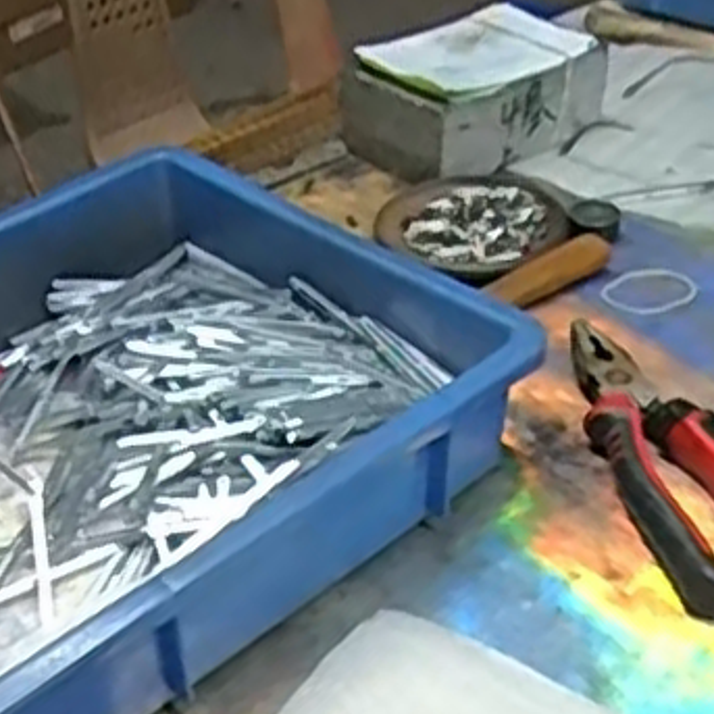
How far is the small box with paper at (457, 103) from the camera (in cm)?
81.3
